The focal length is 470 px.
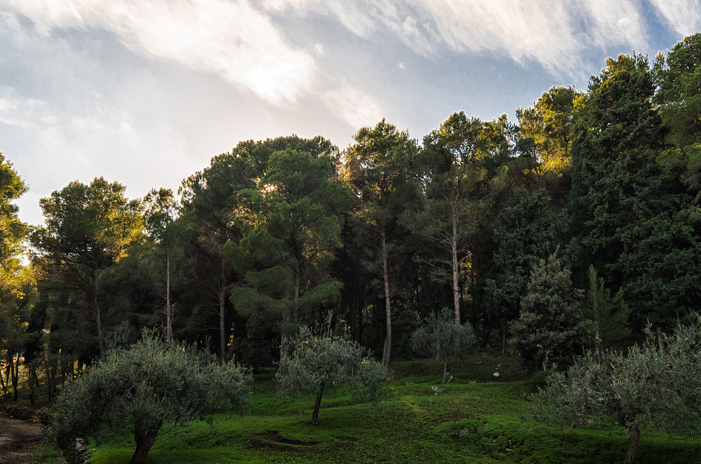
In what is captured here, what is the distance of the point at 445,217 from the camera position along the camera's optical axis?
47886mm

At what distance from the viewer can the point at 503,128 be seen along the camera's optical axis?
175 ft

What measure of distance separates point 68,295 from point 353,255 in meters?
28.4

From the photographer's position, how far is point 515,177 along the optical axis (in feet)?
174

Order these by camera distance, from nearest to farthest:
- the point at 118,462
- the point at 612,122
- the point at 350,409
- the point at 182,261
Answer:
the point at 118,462 → the point at 350,409 → the point at 612,122 → the point at 182,261

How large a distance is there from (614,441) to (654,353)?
16.9ft

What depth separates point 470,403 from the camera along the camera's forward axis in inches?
1142

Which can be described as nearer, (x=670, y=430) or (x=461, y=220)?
(x=670, y=430)

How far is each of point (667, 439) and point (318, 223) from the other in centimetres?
2952

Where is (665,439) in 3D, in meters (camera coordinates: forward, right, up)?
(21.51, 14.86, -9.74)

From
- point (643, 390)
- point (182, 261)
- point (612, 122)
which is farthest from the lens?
point (182, 261)

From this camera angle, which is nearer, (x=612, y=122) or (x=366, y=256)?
(x=612, y=122)

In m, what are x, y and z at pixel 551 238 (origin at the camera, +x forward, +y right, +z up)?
(42.61, 18.42, -0.62)

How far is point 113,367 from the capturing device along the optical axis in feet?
69.1

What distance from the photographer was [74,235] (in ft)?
144

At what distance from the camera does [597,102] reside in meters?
42.8

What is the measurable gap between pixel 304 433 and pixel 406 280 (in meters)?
31.5

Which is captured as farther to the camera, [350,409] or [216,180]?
[216,180]

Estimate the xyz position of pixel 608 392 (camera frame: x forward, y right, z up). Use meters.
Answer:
(19.29, 10.84, -6.72)

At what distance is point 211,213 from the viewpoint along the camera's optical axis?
50141 millimetres

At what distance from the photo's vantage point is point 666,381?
18418 millimetres

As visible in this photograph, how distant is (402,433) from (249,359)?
26.8 meters

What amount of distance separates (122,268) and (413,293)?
3005 cm
